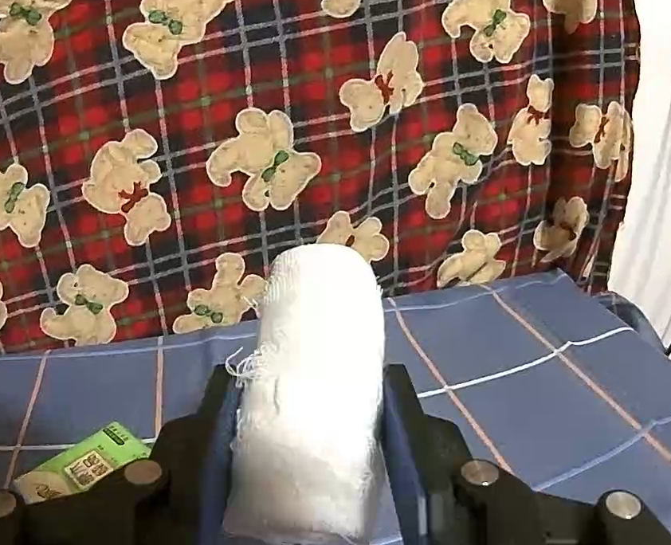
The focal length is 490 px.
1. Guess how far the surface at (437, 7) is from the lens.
The distance from the camera to the surface at (437, 7) is 31.4 cm.
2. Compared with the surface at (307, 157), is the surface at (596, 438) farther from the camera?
Nope
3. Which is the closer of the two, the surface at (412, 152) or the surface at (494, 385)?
Comparing the surface at (412, 152) and the surface at (494, 385), the smaller distance from the camera belongs to the surface at (494, 385).
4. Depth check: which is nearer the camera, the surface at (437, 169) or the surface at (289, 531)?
In this photo, of the surface at (437, 169) and the surface at (289, 531), the one closer to the camera is the surface at (289, 531).
